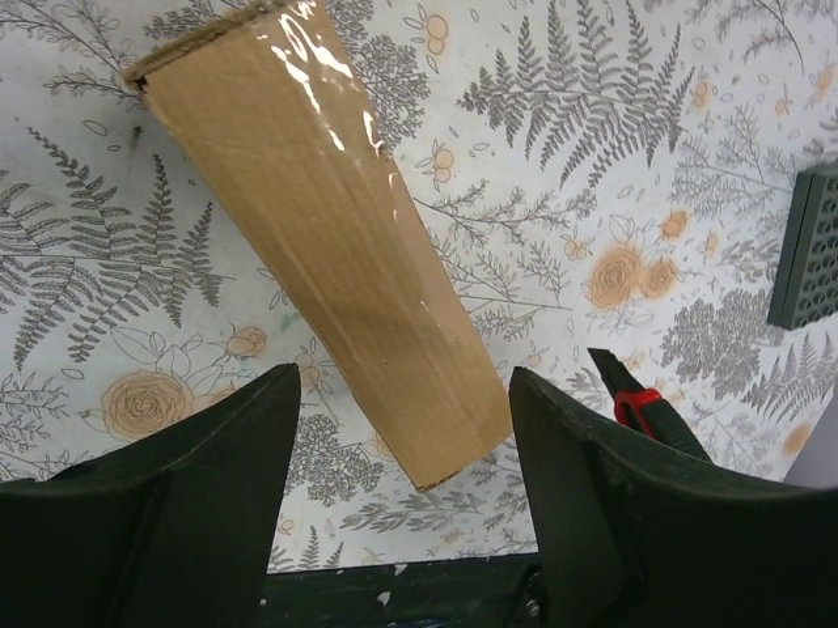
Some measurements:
- In the camera image, does the red-and-black cutter at 642,408 fail to be on the gripper's left?
- yes
- Swinging the camera right or left: which one points it more at the red-and-black cutter at 642,408?
- right
- Measuring sideways from the small brown corrugated-cardboard express box at 257,92, which edge of the frame, left or right, could a ruler reach in the shortest distance?
- left
- If only the left half of the picture were blacked out, would the small brown corrugated-cardboard express box at 257,92 be mostly blacked out too?
- yes
